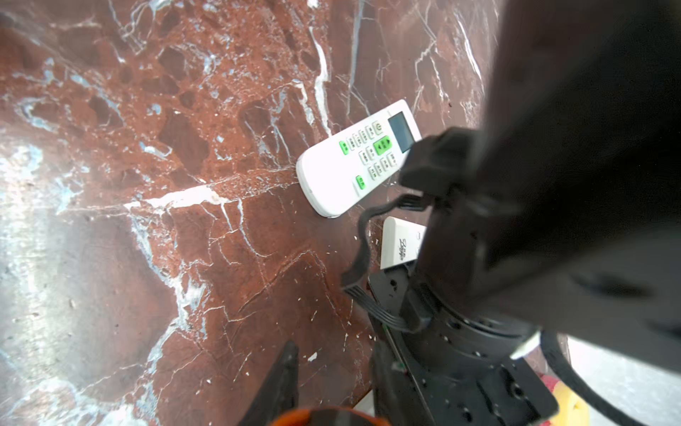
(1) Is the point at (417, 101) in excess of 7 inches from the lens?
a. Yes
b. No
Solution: a
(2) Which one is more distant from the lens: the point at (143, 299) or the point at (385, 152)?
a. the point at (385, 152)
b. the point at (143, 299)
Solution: a
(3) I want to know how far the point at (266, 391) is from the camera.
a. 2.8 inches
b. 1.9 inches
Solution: a
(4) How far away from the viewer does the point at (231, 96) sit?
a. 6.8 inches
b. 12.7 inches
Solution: a
